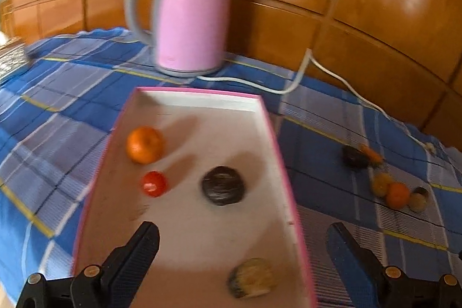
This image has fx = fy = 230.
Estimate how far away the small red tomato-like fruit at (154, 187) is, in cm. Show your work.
Physical size ≈ 2.5 cm
Endpoints: (151, 171), (156, 197)
Size in pixels = √((156 − 151)² + (197 − 171)²) = 26 px
Depth = focal length × physical size / size in pixels = 230 × 2.5 / 26 = 22.1 cm
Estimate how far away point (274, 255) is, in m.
0.196
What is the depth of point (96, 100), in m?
0.312
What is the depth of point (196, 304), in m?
0.153
